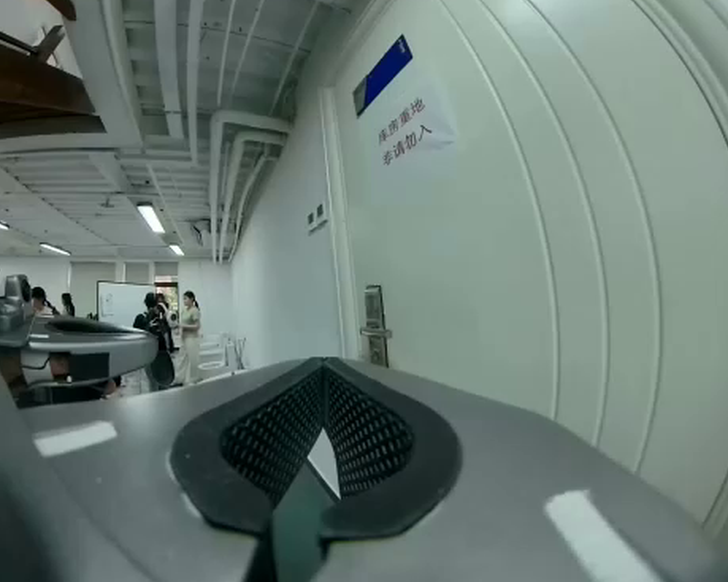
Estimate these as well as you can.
Question: Say the depth of point column 132, row 213.
Answer: approx. 2059 millimetres

Question: How far from the camera would you say the lock plate at column 373, row 324 is?
Answer: approx. 716 millimetres

Question: Need depth of point column 289, row 467 from the camera.
Answer: approx. 85 millimetres

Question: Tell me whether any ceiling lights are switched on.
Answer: Yes, there are lit ceiling lights on the left side of the room.

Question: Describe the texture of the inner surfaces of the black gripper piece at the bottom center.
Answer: A perforated, mesh-like grid

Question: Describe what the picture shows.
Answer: A wide-angle view past a grey and black gripper shows a pale door with a paper notice on the right and a white room with people standing in the background on the left.

Question: Please tell me the depth of point column 384, row 102 as seen from the camera.
Answer: approx. 572 millimetres

